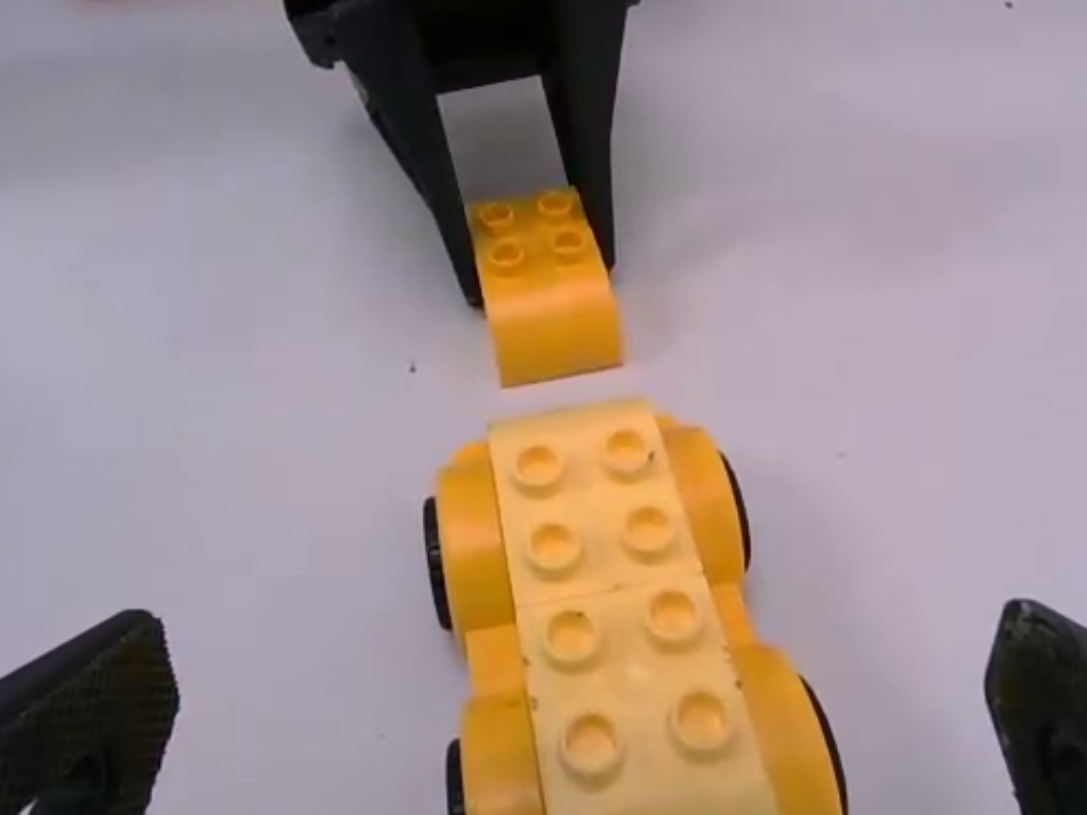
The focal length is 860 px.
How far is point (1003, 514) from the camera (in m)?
0.19
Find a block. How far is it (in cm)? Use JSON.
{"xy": [547, 287], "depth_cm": 21.2}
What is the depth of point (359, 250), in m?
0.25
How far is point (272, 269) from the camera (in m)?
0.25
